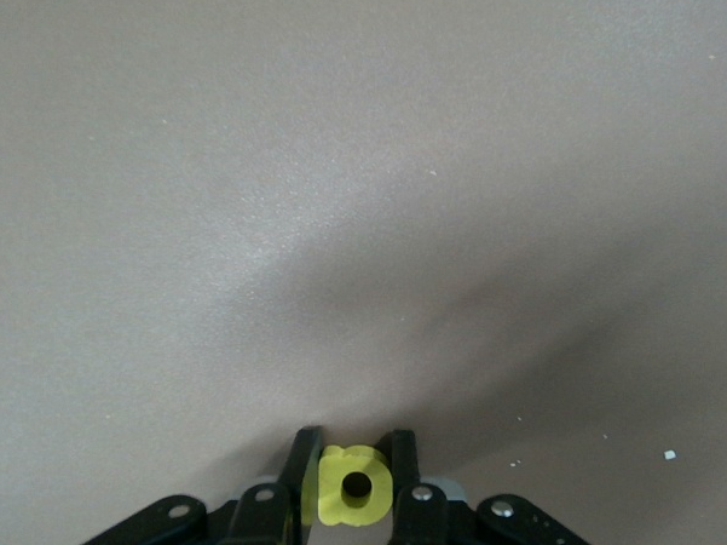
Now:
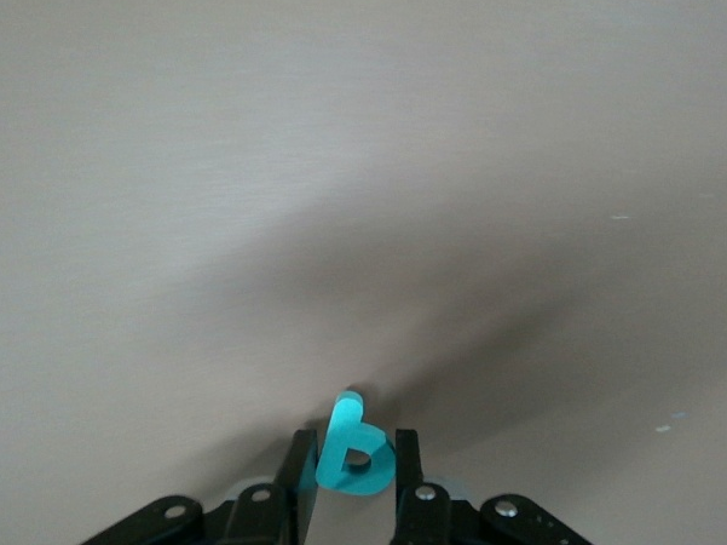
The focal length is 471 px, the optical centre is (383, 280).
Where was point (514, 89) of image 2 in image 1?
[385, 352]
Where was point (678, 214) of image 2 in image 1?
[570, 462]
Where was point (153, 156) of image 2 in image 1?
[41, 438]
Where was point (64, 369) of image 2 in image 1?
out of view
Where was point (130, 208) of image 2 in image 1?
[20, 488]
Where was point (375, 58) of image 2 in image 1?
[245, 334]
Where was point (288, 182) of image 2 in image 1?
[170, 454]
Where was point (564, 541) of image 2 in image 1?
on the gripper
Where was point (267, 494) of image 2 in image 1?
on the gripper
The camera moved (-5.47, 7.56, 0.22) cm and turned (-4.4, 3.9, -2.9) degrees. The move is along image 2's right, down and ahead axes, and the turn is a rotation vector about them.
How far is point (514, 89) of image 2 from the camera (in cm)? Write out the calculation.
Match in image 1: (385, 352)
Lens distortion: small
Without the rotation = (385, 352) rotated by (4.4, -3.9, 2.9) degrees = (350, 315)
Disparity in y = 315 - 89 = 226 px
Pixels from centre = 315 - 280 = 35 px
Depth = (focal length × move down - pixels from centre × move ahead) / disparity = (471 × 7.56 - 35 × 0.22) / 226 = (3560.76 - 7.7) / 226 = 3553.06 / 226 = 15.7 cm
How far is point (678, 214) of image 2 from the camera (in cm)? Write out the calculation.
Match in image 1: (570, 462)
Lens distortion: small
Without the rotation = (570, 462) rotated by (4.4, -3.9, 2.9) degrees = (521, 426)
Disparity in y = 426 - 214 = 212 px
Pixels from centre = 426 - 280 = 146 px
Depth = (focal length × move down - pixels from centre × move ahead) / disparity = (471 × 7.56 - 146 × 0.22) / 212 = (3560.76 - 32.12) / 212 = 3528.64 / 212 = 16.6 cm
